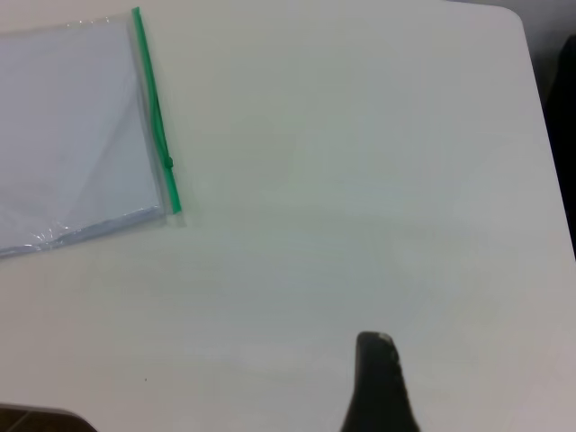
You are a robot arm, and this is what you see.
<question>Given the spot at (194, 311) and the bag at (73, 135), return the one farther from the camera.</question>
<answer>bag at (73, 135)</answer>
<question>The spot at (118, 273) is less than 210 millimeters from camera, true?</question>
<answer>no</answer>
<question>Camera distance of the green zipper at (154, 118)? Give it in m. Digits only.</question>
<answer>0.590</answer>
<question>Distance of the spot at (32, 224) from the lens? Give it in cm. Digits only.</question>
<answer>52.0</answer>
